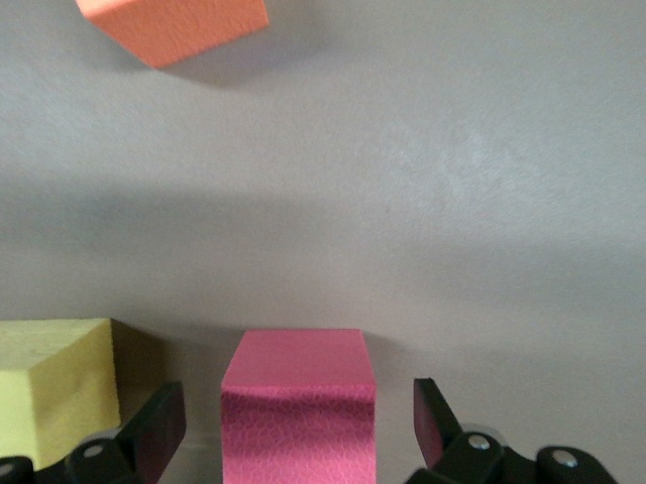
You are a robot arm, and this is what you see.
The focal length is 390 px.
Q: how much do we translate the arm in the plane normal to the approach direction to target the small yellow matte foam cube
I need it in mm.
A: 99 mm left, 4 mm down
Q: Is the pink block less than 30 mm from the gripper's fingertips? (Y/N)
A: Y
